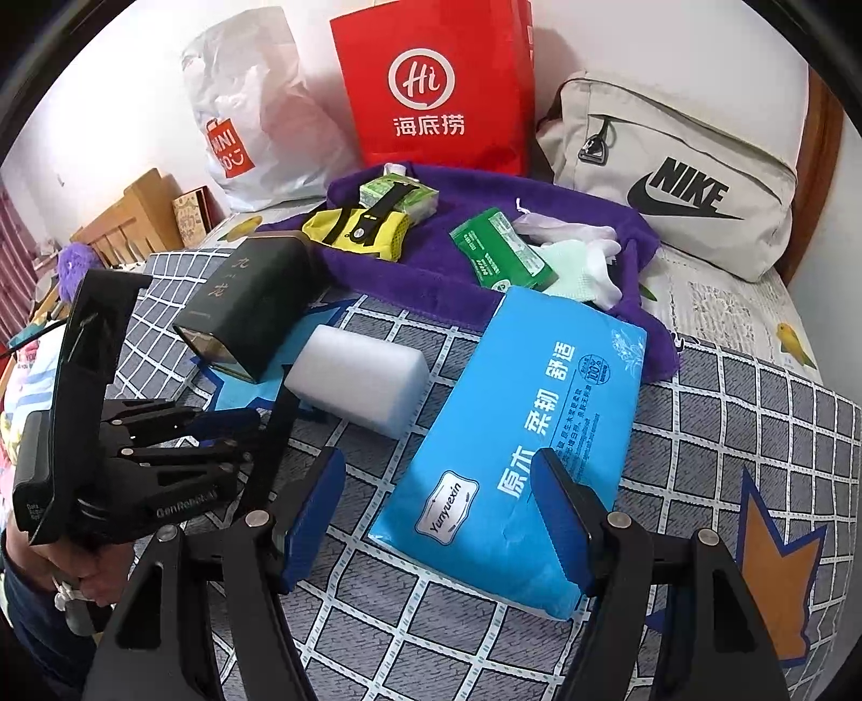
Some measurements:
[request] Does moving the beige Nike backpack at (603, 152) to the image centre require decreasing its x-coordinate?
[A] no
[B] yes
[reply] B
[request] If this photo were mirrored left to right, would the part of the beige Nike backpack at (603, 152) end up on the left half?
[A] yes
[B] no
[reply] A
